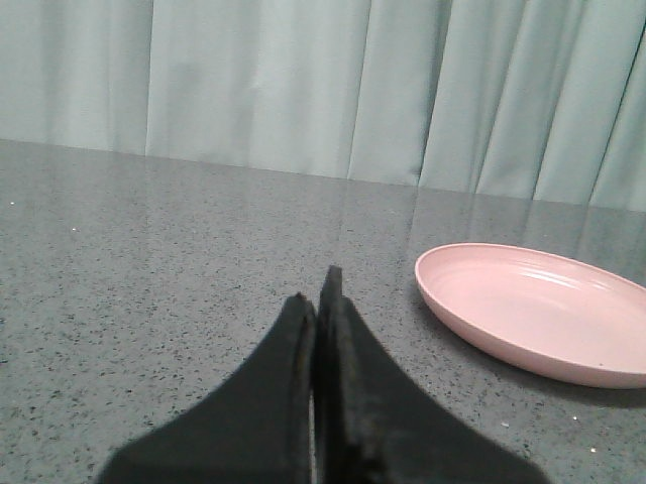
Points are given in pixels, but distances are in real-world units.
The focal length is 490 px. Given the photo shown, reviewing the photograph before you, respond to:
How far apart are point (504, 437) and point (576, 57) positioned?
66.8cm

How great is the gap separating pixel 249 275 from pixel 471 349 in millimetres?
178

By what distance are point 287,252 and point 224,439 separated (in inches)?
15.92

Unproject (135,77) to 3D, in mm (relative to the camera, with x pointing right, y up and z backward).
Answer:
(-276, 209, -732)

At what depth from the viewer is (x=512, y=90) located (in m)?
0.746

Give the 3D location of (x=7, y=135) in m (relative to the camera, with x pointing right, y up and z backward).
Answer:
(-0.482, 0.128, -0.760)

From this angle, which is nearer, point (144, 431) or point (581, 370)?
point (144, 431)

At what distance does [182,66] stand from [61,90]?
184 mm

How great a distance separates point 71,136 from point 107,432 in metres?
0.648

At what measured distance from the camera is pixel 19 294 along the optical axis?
334mm

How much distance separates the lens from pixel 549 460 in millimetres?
243

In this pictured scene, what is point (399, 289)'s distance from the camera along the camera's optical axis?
0.409 meters

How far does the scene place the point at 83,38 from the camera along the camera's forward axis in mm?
715

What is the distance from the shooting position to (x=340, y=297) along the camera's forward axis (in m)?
0.110

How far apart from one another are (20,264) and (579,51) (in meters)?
0.764

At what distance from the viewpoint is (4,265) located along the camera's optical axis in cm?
37.2

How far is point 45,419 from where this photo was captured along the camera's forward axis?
0.758 feet

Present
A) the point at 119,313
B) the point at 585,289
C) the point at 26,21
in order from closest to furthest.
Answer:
the point at 119,313 → the point at 585,289 → the point at 26,21

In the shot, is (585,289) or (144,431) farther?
(585,289)

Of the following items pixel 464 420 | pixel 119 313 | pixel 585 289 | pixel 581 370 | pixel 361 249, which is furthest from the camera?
pixel 361 249

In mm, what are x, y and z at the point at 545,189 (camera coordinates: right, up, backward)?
(359, 49, -806)

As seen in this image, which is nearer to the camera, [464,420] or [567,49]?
[464,420]

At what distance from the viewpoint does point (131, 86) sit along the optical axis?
736 mm
